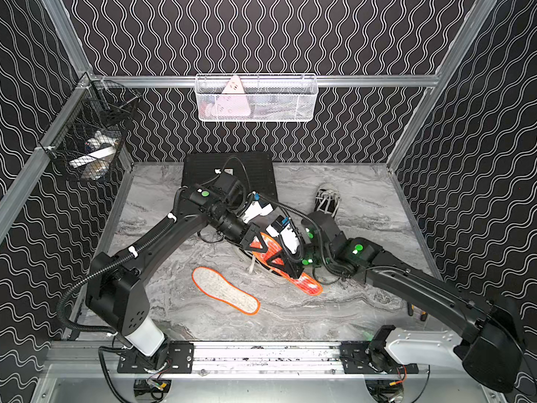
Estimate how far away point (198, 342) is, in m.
0.79
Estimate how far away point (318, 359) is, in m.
0.77
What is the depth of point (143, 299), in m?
0.46
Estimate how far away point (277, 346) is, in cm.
78.6
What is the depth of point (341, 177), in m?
1.19
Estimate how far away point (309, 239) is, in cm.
60.4
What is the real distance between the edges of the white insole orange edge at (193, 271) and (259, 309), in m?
0.24
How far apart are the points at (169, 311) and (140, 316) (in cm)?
39.4
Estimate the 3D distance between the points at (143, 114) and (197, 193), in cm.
66.0
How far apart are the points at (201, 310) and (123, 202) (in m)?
0.55
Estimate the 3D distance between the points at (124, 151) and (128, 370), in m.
0.82
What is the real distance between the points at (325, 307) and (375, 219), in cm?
40.8
